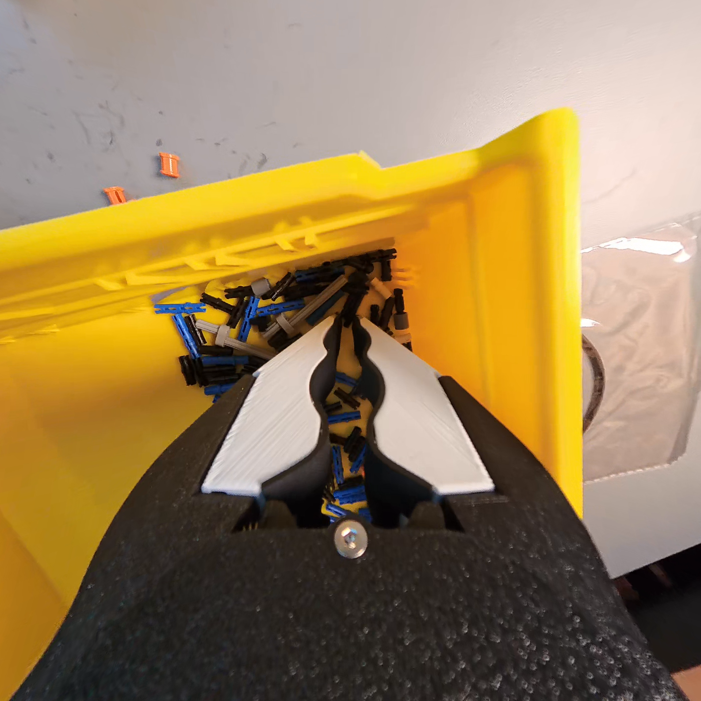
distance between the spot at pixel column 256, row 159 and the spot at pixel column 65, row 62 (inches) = 3
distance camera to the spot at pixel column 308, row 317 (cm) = 15
